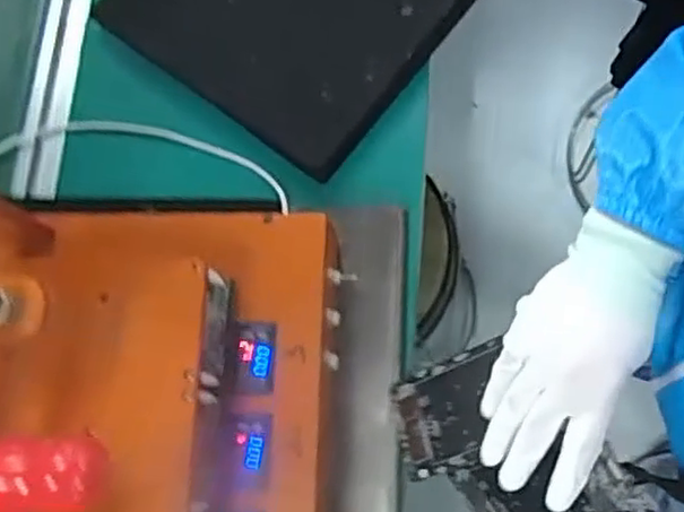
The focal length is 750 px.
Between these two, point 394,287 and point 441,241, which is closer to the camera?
point 394,287

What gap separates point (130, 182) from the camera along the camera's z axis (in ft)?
2.143

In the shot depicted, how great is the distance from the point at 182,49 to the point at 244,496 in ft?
1.189

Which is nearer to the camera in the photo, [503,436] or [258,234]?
[503,436]

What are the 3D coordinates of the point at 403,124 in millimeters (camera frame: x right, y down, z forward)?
(53, -109, 618)

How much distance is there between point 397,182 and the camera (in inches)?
24.31

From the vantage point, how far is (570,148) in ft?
4.345

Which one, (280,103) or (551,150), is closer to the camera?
(280,103)

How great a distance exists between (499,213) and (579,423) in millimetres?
916

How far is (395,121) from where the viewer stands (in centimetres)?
61.8

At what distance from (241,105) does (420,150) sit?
15.2 centimetres

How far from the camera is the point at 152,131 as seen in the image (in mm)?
661

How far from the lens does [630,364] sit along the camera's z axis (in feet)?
1.371

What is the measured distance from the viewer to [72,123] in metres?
0.674

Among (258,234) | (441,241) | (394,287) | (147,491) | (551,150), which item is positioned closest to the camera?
(147,491)

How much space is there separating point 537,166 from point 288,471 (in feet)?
3.151

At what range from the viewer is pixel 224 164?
2.102ft

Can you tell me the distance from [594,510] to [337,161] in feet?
1.085

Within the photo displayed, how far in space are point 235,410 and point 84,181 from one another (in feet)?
0.870

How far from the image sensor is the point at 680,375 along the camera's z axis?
17.03 inches

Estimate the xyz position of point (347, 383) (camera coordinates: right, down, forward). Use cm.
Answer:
(0.7, 9.0, 53.9)

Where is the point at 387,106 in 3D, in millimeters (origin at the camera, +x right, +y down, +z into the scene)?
(40, -124, 618)

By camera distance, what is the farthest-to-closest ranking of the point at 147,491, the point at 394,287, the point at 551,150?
the point at 551,150
the point at 394,287
the point at 147,491
